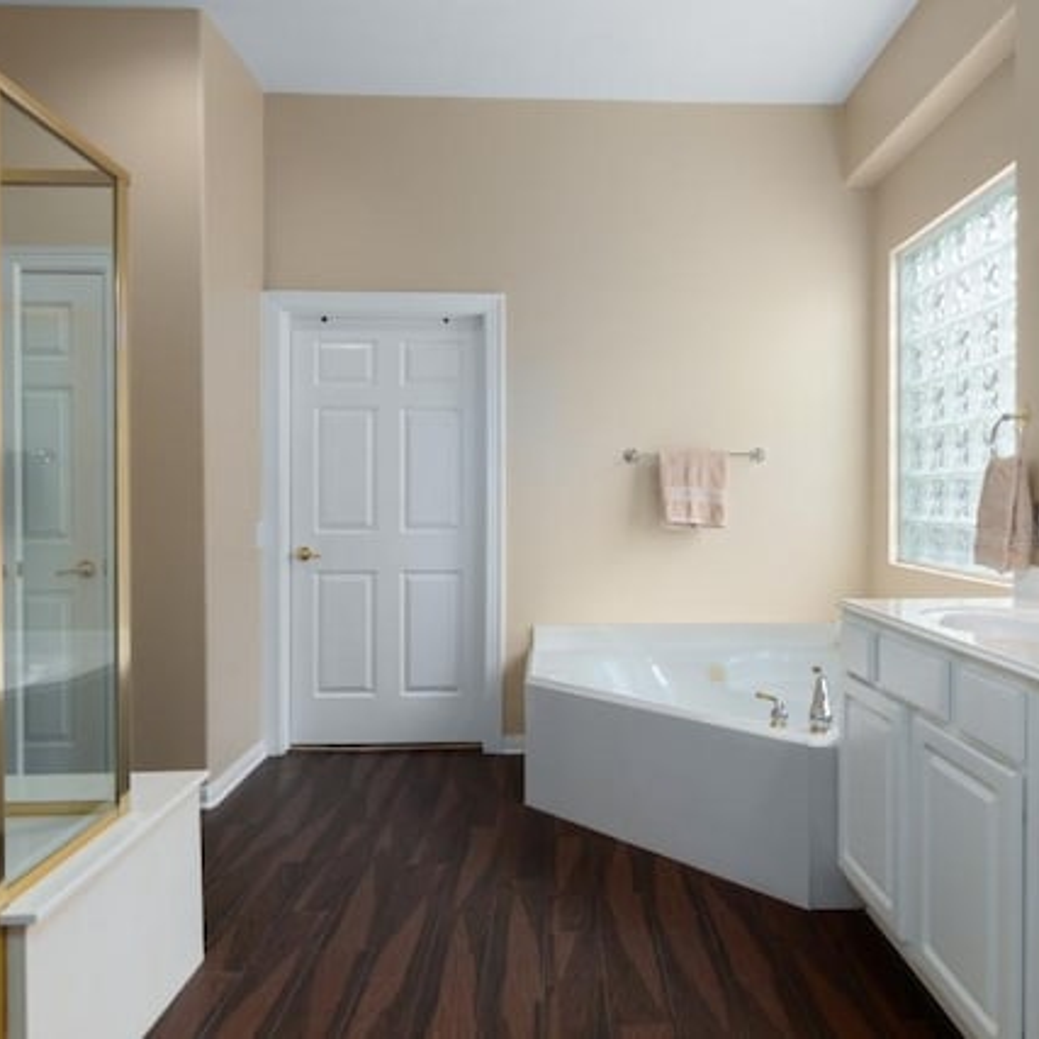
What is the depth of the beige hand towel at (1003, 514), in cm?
222.9
